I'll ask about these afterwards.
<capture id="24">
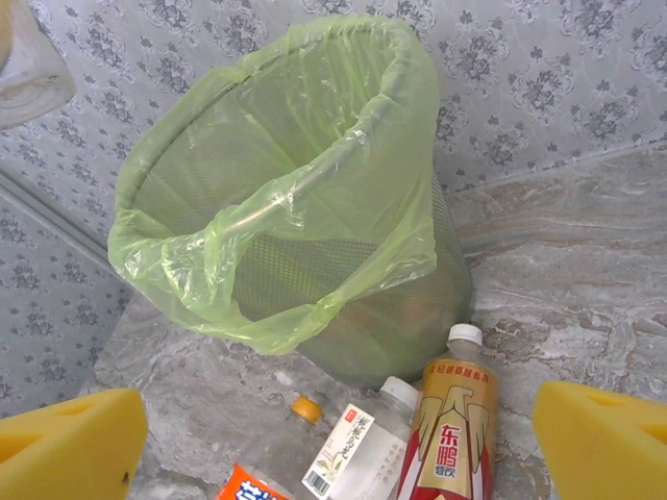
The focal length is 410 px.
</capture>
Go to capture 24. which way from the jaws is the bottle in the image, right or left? Right.
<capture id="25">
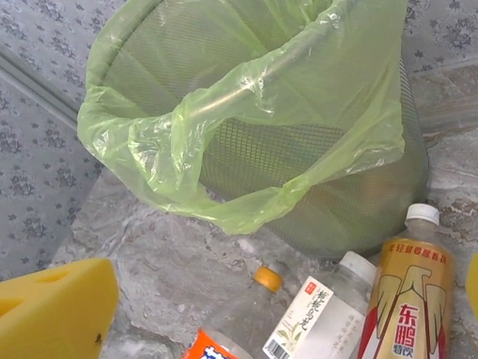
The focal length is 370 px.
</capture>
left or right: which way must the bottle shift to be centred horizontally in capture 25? Left.
